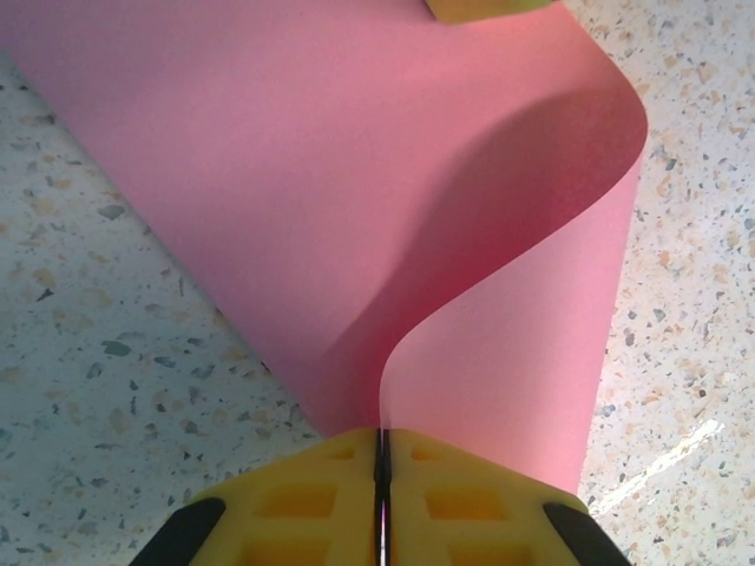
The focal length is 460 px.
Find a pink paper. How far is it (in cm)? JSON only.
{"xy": [394, 191], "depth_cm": 9.4}
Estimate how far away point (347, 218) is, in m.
0.093
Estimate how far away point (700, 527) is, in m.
0.122
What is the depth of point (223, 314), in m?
0.092
